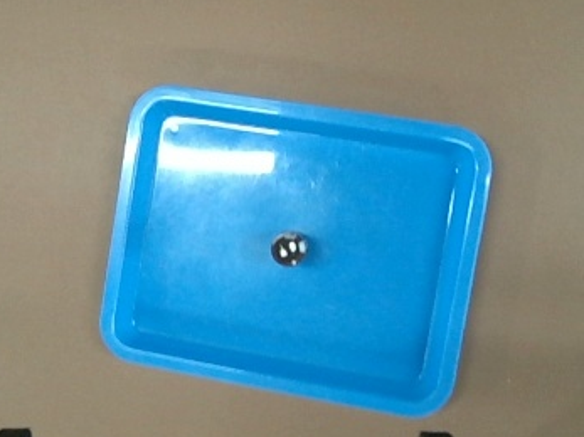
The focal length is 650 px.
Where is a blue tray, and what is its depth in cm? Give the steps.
Pixel: (355, 325)
Edges: (115, 223), (471, 277)
Apparent size = √((471 - 115)² + (277 - 223)²) = 360 px
Physical size ≈ 33.3 cm
Distance from the camera = focal length × physical size / apparent size = 650 × 33.3 / 360 = 60.1 cm
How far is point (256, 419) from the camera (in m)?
0.636
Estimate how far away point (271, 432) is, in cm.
63.5
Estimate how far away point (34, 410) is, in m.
0.662
